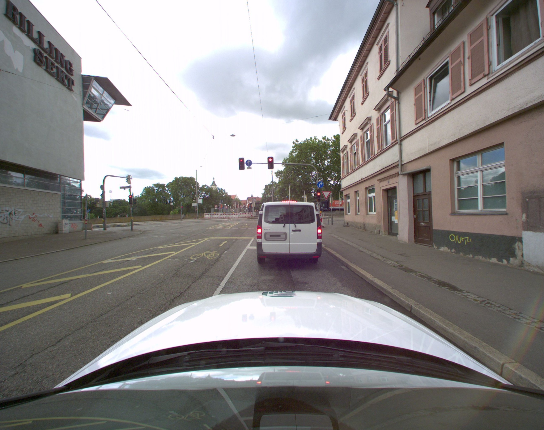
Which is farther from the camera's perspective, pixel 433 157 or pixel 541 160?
pixel 433 157

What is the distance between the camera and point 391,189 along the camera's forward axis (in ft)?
37.2

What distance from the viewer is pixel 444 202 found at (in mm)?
7078

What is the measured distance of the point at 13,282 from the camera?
487cm

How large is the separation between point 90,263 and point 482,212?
1207 centimetres

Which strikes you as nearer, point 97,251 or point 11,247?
point 97,251

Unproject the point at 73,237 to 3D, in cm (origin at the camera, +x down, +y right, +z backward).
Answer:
(163, -1419, -1426)

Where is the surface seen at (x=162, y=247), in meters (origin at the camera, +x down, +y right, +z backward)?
(1.48, -5.12, -9.19)

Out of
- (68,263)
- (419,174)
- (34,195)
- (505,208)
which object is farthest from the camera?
(34,195)

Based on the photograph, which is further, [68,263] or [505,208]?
[68,263]

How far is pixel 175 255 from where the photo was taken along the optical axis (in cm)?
746

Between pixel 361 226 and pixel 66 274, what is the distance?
14993 millimetres

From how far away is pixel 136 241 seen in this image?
11537mm

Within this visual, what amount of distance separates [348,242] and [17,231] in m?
20.7

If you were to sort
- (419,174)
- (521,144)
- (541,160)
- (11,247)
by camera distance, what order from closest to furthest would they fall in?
(541,160), (521,144), (419,174), (11,247)

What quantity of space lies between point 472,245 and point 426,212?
8.26 feet

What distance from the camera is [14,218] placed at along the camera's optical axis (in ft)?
43.2

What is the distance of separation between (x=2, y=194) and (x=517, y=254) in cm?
2407

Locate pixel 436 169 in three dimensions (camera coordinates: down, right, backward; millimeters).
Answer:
(-1584, 5827, -7383)

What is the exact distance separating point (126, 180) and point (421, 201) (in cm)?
3174

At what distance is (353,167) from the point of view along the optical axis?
52.9 ft

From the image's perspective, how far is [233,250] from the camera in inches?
326

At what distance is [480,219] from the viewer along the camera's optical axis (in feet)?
19.2
